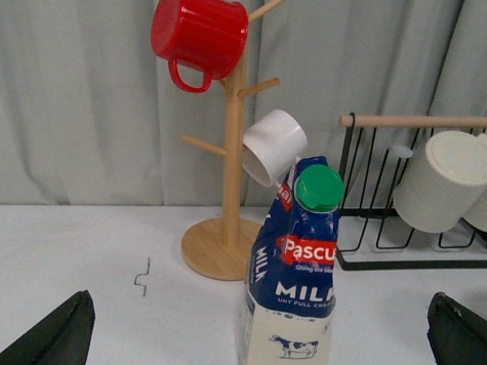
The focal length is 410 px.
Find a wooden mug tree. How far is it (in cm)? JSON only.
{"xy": [217, 244], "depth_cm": 52.8}
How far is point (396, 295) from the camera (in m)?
0.472
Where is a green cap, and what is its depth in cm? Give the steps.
Position in the image: (320, 187)
Endpoints: (298, 178), (340, 199)
Span in the image = sqrt((340 - 298)^2 + (199 - 178)^2) = 47 px
Physical span: about 3.0 cm
Distance = focal length * physical span / span in the image = 410 * 3.0 / 47 = 26.2 cm
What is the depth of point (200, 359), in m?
0.389
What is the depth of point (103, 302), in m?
0.454
